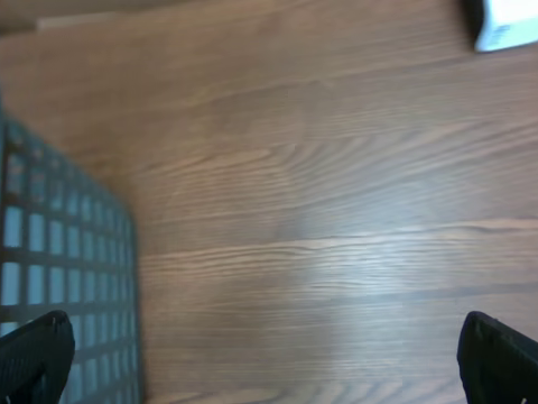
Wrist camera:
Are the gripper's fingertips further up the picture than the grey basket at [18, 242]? no
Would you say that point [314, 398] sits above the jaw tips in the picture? no
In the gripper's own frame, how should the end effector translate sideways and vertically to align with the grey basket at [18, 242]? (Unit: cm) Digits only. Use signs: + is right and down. [-15.7, 5.4]
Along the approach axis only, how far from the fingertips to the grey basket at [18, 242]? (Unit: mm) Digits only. 128
